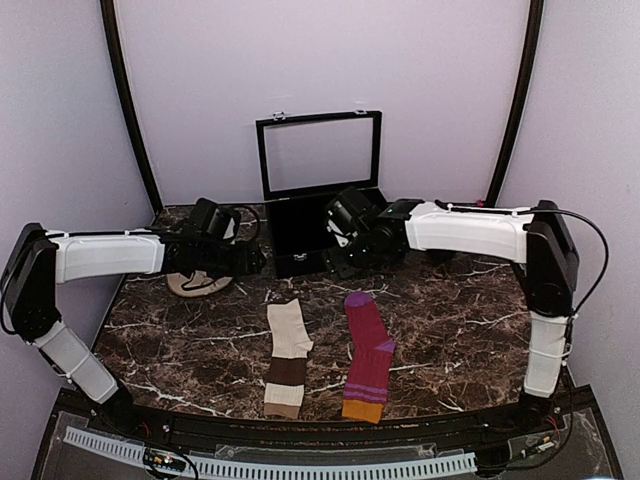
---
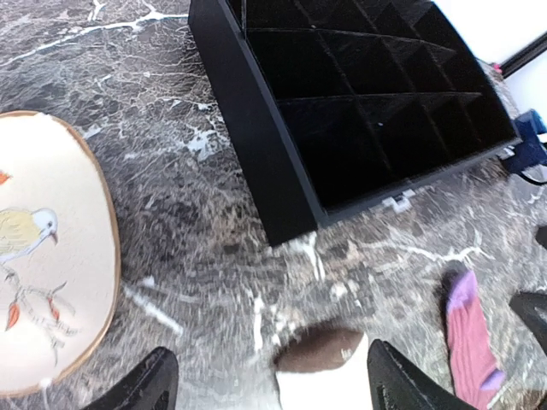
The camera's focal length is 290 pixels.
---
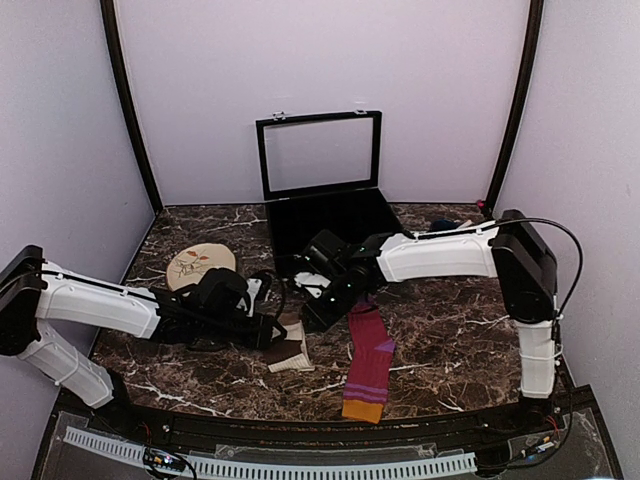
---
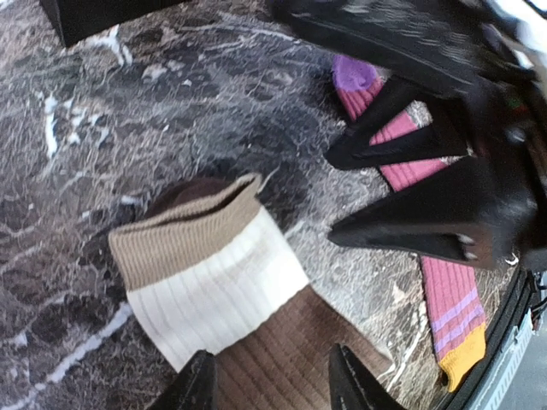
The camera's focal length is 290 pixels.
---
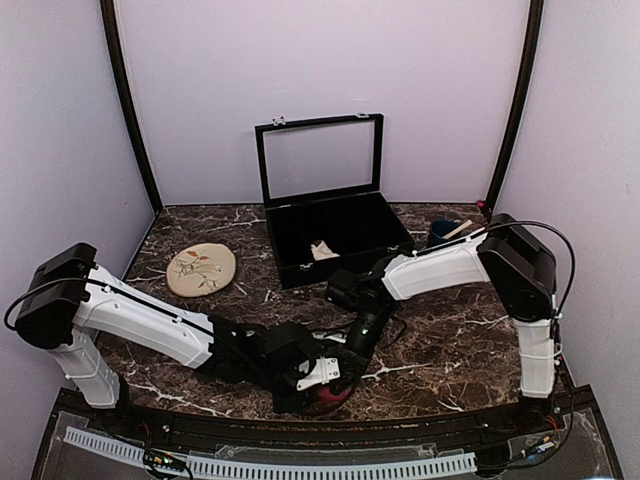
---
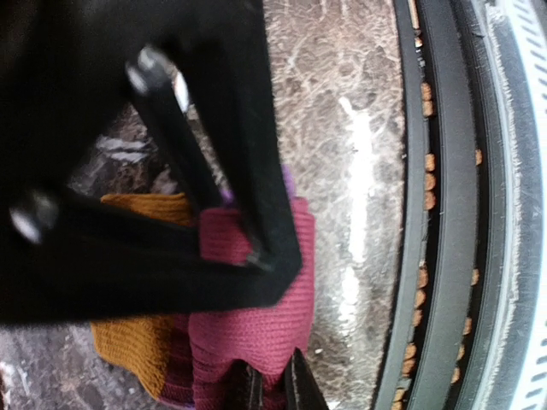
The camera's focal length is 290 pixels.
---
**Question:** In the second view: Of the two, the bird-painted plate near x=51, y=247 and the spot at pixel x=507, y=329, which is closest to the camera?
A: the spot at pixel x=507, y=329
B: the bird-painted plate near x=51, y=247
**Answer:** B: the bird-painted plate near x=51, y=247

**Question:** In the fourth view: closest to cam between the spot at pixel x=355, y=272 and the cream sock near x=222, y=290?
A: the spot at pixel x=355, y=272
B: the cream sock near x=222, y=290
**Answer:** B: the cream sock near x=222, y=290

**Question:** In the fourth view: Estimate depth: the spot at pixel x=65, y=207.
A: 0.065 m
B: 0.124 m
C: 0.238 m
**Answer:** B: 0.124 m

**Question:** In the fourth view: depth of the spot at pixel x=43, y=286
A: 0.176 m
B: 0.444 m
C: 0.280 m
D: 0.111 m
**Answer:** D: 0.111 m

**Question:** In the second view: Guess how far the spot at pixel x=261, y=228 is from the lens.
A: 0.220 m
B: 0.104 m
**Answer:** A: 0.220 m

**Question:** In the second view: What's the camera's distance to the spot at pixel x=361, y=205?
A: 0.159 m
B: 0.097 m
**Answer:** A: 0.159 m

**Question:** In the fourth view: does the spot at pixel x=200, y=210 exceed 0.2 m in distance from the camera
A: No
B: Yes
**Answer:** A: No

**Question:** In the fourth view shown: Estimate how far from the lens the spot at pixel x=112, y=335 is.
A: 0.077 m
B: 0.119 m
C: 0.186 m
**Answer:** B: 0.119 m

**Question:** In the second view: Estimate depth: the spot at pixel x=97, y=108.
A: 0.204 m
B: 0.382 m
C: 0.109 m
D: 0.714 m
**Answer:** A: 0.204 m

